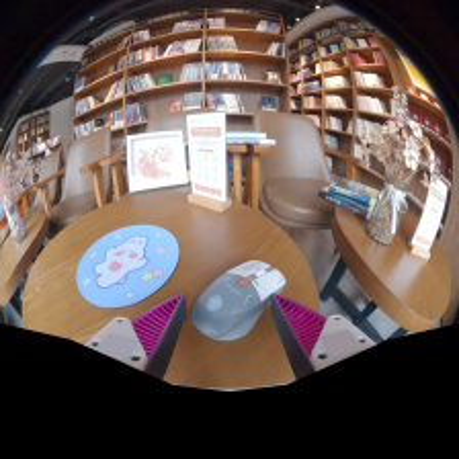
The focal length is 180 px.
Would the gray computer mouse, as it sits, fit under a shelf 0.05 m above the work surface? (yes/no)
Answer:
Yes
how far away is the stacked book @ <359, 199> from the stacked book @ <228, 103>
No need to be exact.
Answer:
1.62 m
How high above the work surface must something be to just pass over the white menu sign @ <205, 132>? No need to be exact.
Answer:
0.20 m
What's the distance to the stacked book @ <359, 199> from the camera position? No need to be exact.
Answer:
0.42 m
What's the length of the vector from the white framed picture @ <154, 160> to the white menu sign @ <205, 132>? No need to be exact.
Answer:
0.55 m
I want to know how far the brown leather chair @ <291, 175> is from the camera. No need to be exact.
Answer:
0.98 m
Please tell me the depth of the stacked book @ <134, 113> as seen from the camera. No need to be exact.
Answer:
1.41 m
